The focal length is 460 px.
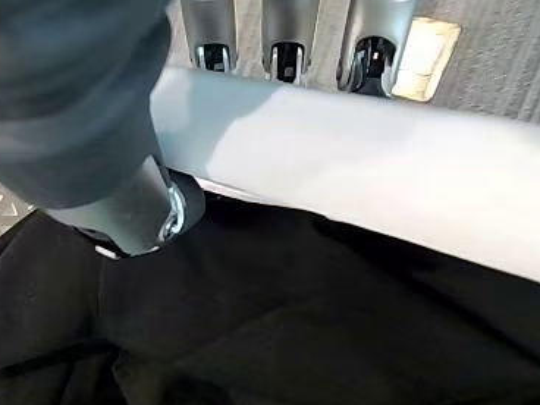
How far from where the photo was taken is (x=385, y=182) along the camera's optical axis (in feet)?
0.307

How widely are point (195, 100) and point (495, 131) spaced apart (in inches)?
2.43

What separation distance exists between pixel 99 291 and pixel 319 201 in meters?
0.100

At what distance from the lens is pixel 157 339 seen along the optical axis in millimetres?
157

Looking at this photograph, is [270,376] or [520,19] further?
[520,19]

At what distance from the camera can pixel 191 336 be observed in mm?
154

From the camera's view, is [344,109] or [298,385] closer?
[344,109]

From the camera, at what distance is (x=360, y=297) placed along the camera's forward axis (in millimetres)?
148

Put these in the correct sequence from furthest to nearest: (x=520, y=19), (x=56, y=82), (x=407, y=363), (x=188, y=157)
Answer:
(x=520, y=19) → (x=407, y=363) → (x=188, y=157) → (x=56, y=82)

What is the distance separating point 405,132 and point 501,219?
0.023 meters

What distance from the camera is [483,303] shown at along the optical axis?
0.479 ft

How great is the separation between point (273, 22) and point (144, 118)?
0.270ft

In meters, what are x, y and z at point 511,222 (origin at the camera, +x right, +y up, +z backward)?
(0.044, -0.003, -0.086)

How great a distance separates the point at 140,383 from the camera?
17.1cm

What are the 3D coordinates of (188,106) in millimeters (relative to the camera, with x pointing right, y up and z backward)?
(-19, 22, -105)

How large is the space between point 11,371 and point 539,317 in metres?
0.181

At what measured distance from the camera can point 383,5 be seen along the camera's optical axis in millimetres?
111

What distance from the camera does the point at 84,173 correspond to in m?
0.070

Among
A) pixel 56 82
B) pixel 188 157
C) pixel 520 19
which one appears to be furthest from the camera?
pixel 520 19

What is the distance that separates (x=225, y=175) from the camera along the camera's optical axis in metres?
0.107

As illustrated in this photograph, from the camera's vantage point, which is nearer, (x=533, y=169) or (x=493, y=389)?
(x=533, y=169)

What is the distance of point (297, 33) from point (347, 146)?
6.5 cm

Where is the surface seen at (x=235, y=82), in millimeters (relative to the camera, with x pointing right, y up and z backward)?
(-8, 27, -104)
